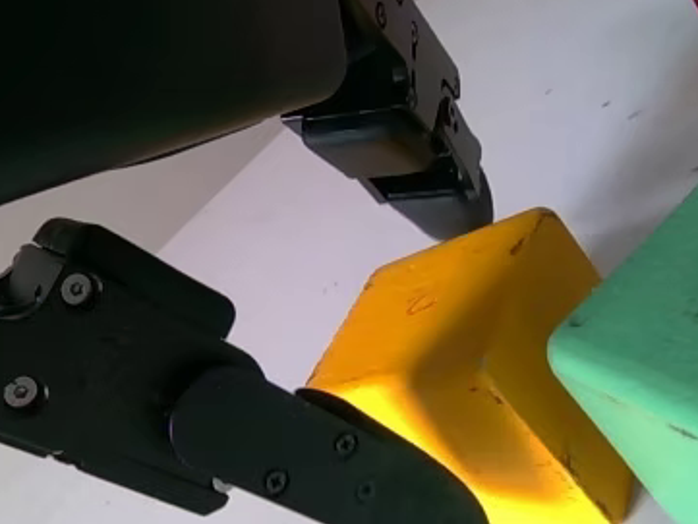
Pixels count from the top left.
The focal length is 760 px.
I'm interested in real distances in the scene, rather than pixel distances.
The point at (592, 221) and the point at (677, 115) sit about 0.044 metres from each other.
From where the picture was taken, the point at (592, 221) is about 0.227 metres away.
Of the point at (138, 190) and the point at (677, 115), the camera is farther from the point at (138, 190).
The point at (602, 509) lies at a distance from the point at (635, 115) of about 0.144 metres.
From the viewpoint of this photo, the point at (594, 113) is 0.268 metres away.
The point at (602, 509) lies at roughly 0.152 metres from the camera.
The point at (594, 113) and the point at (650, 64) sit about 0.025 metres from each other.
